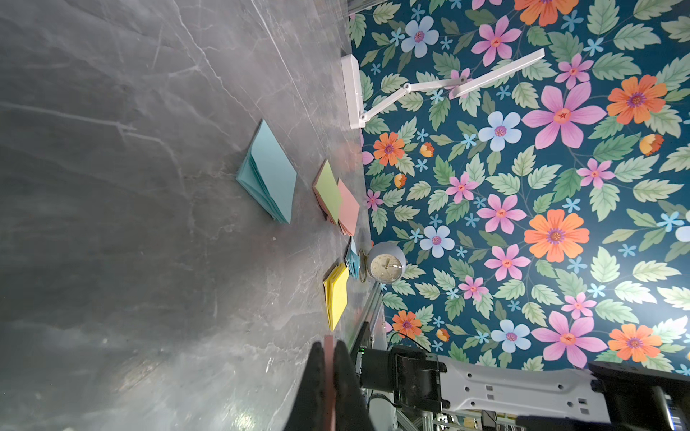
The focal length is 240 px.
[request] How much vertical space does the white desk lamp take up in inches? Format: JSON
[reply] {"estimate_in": 9.1}
